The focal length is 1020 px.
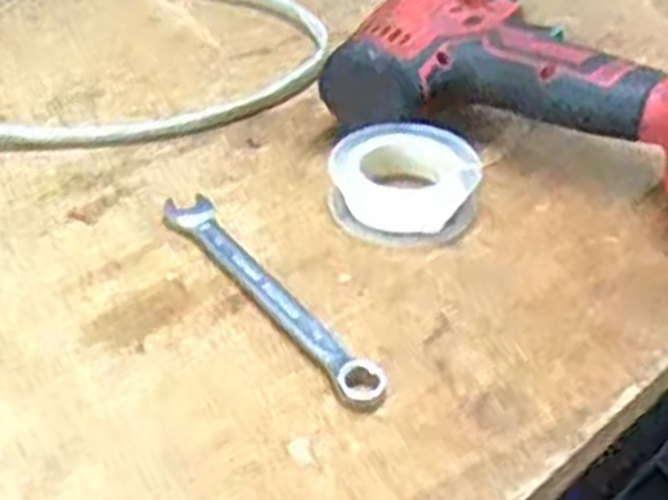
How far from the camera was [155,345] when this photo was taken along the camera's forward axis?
35.6 centimetres

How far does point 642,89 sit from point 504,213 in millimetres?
73

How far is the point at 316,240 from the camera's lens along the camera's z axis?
408 mm

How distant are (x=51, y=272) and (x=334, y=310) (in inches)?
4.35

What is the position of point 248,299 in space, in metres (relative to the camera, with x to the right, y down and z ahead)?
(-0.031, 0.018, 0.375)

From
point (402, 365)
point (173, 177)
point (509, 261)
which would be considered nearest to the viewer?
point (402, 365)

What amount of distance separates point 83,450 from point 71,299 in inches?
2.97

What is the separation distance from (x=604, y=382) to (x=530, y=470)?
0.155 ft

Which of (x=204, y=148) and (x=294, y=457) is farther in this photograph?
(x=204, y=148)

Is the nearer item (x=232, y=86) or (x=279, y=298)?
(x=279, y=298)

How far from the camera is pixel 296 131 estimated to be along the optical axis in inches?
18.57

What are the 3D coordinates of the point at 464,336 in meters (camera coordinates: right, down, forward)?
(0.046, 0.030, 0.361)

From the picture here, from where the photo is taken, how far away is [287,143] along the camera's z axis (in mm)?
464

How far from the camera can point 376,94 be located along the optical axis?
16.90 inches

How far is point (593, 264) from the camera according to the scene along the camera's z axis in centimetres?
39.6

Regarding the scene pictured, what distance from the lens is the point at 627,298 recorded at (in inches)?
14.92

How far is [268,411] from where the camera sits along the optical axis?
0.331 meters

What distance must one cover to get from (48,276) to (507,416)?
17.9cm

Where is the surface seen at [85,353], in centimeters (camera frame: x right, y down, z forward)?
(-8.6, 3.6, 35.1)

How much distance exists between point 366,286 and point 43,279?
0.123 meters

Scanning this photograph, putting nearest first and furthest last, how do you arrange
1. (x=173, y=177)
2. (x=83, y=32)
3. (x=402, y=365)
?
1. (x=402, y=365)
2. (x=173, y=177)
3. (x=83, y=32)

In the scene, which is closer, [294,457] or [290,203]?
[294,457]

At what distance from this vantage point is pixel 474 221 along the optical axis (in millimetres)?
420
